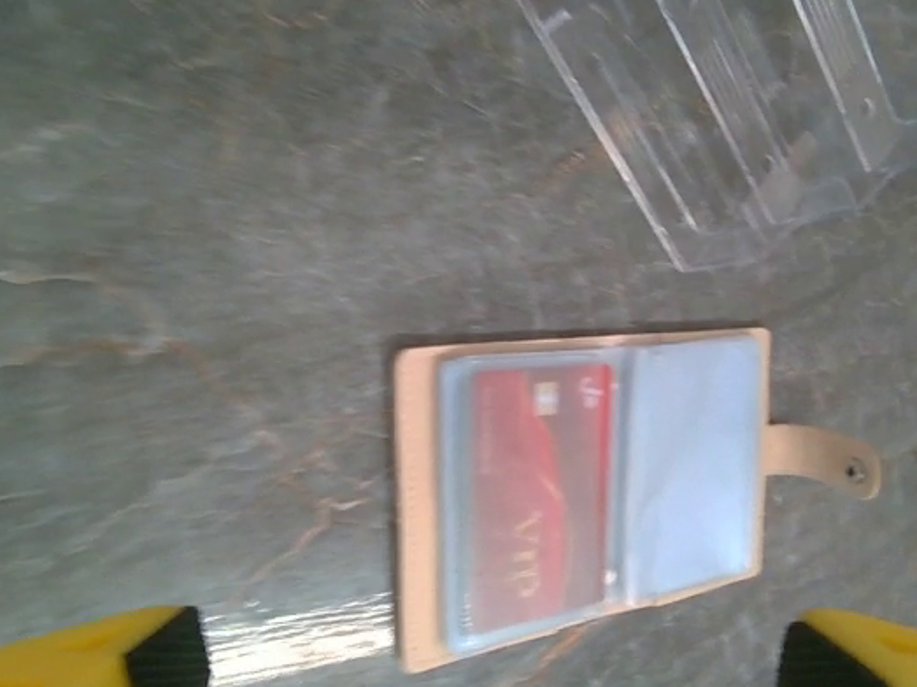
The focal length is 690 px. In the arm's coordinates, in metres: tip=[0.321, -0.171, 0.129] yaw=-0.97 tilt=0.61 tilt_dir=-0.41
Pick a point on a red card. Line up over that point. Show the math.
Red card: at (537, 498)
Spot straight below the gripper: (285, 459)
Gap right in the picture ~ 0.079 m
Gap up in the picture ~ -0.023 m
Picture right, in the arm's axes = (cos(yaw), sin(yaw)) = (cos(-0.97), sin(-0.97)) = (0.565, -0.825)
Picture up, in the arm's axes = (-sin(yaw), cos(yaw)) = (0.825, 0.565)
Move = gap right * picture right + gap up * picture up = 0.079 * (0.565, -0.825) + (-0.023) * (0.825, 0.565) = (0.026, -0.078) m
Target = tip + move = (0.321, -0.171) + (0.026, -0.078) = (0.347, -0.249) m
Length of the move = sqrt(0.026**2 + (-0.078)**2) = 0.082 m
Lined up before the move (within 0.02 m)? 0.082 >= 0.02, so no
